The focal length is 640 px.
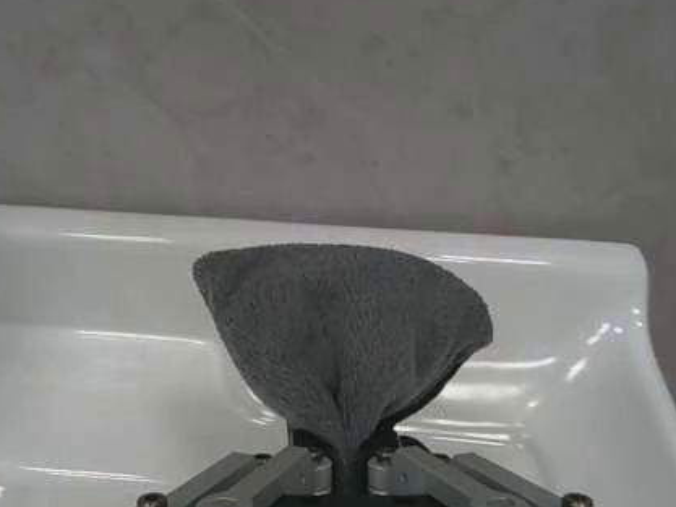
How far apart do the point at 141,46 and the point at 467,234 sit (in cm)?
19.2

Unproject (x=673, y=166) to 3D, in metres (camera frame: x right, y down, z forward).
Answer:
(0.169, -0.044, 0.328)

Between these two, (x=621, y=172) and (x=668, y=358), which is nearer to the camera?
(x=621, y=172)

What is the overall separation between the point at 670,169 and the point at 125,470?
1.026 ft

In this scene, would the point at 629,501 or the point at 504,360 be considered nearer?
the point at 629,501

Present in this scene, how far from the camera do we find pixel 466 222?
350 mm

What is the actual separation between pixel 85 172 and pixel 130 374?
0.11m

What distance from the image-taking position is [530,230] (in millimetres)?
354

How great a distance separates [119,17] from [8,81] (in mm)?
67

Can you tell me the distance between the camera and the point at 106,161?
0.33 meters

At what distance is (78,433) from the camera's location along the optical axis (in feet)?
1.02

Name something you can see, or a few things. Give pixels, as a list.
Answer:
- dark grey towel (341, 334)

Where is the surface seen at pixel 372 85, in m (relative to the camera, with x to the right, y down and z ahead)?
(0.015, -0.078, 0.302)

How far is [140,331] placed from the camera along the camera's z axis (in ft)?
1.17

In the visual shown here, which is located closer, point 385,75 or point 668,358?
point 385,75

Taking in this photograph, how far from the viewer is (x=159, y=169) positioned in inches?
12.98

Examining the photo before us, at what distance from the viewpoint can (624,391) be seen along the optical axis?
30.7cm

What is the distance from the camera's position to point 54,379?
0.33 m
